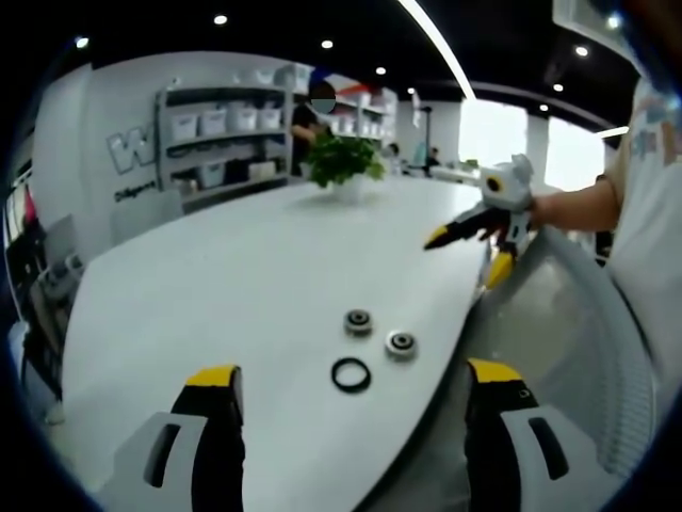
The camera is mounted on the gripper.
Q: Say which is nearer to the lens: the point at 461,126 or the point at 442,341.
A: I'd say the point at 442,341.
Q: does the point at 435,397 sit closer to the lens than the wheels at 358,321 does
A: Yep
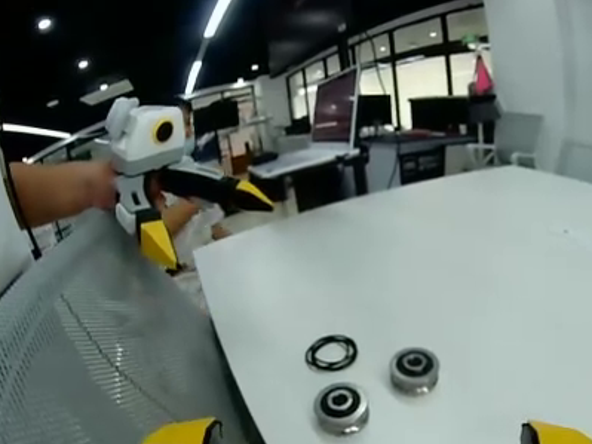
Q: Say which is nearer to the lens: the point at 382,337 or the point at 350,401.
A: I'd say the point at 350,401.
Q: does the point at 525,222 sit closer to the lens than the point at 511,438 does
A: Nope
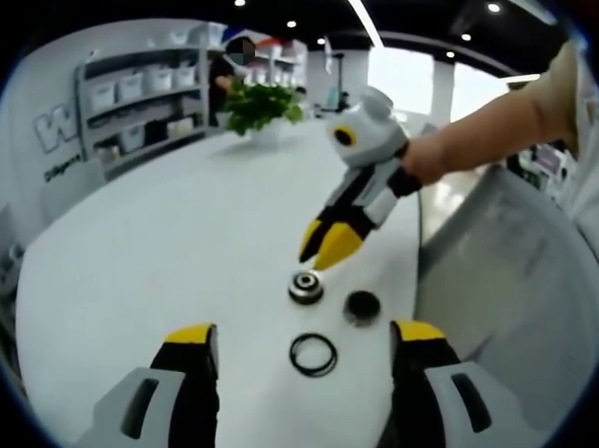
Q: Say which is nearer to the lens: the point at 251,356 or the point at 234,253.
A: I'd say the point at 251,356.
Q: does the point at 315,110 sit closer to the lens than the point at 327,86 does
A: Yep
